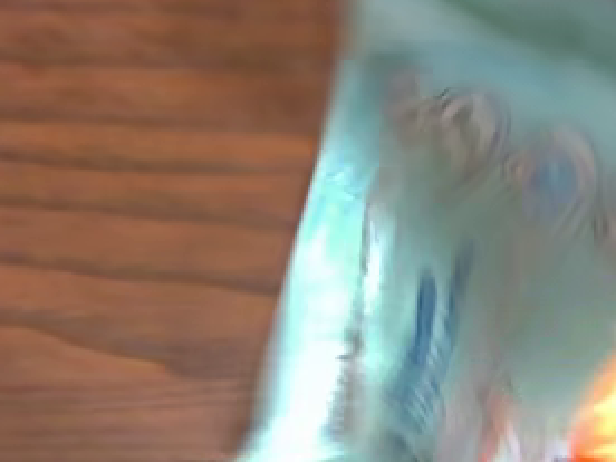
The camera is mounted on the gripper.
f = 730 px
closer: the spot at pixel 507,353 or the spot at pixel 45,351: The spot at pixel 507,353
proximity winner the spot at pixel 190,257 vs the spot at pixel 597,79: The spot at pixel 597,79
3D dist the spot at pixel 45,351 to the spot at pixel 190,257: 1.7 inches
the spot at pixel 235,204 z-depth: 6.4 inches
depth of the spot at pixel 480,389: 6.0 inches
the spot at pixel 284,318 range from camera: 6.5 inches
